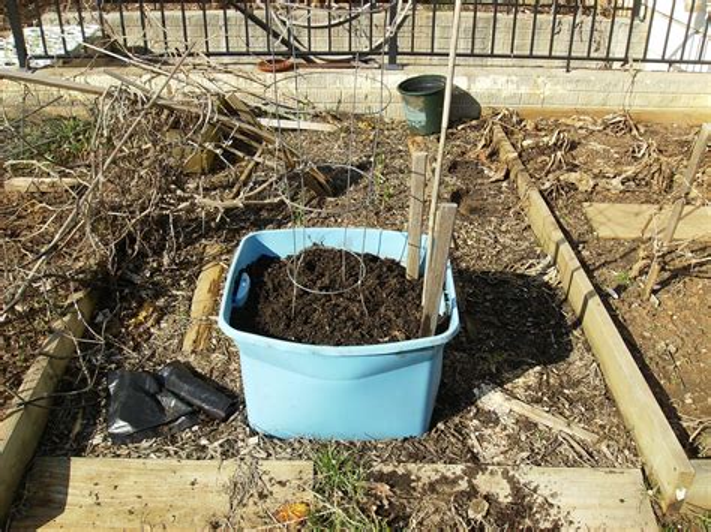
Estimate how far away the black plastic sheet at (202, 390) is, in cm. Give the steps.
Opposite edges: (160, 368), (233, 414)
True size: about 33.1 cm
Size in the image = sqrt((233 - 160)^2 + (414 - 368)^2) = 86 px
Focal length: about 730 px
Distance from the camera = focal length * true size / size in the image = 730 * 33.1 / 86 = 281.0 cm
